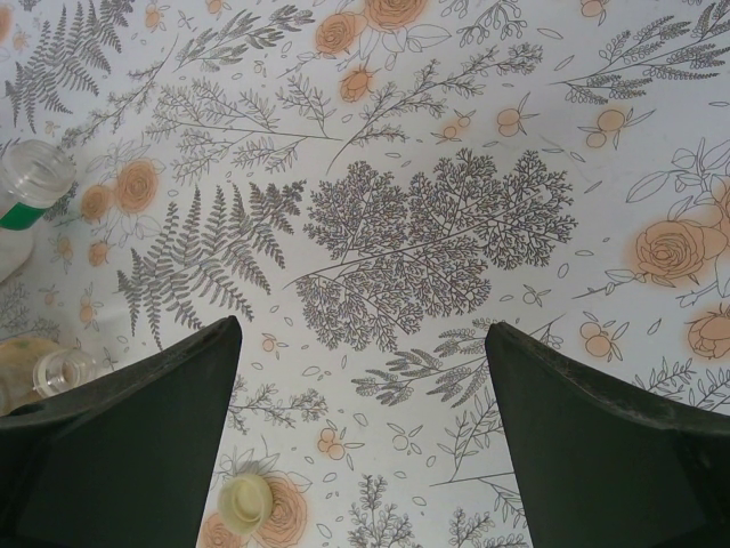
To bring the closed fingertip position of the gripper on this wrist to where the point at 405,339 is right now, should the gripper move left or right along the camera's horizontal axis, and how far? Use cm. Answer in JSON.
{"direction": "right", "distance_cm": 2.2}

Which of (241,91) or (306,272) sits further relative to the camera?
(241,91)

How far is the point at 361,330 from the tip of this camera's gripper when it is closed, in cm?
9.8

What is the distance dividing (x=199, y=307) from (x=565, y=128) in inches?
9.28

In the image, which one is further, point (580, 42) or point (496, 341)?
point (580, 42)

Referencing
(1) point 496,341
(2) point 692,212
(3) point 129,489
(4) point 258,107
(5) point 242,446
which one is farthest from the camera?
(4) point 258,107

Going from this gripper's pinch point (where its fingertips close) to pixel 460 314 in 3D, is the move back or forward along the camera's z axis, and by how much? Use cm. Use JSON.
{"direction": "forward", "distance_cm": 7.9}

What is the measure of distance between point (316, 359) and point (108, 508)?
179mm

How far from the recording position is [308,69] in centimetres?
27.9

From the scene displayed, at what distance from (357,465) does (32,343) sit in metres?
0.247

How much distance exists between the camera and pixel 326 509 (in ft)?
0.789

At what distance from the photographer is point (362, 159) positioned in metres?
0.258

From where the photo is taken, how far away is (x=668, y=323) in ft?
0.641

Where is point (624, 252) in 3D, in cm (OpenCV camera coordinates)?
(11.8, -0.9, 20.5)

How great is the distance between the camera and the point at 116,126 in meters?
0.334

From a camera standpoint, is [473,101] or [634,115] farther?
[473,101]

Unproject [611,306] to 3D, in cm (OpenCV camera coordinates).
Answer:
(11.2, 1.6, 20.4)

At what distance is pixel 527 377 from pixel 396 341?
0.427 feet

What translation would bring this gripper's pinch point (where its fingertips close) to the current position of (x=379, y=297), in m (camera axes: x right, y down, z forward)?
(0.008, -0.005, 0.095)

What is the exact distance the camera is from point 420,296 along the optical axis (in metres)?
0.237

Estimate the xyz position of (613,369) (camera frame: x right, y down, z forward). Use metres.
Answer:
(0.111, 0.044, 0.201)

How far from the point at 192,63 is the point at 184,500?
30.2 centimetres

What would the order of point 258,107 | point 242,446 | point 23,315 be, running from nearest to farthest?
1. point 242,446
2. point 258,107
3. point 23,315

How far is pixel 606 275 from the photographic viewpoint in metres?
0.207

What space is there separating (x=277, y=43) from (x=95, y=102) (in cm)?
16.5

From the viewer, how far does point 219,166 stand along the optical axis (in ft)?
0.967

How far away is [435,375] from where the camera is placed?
0.751 feet
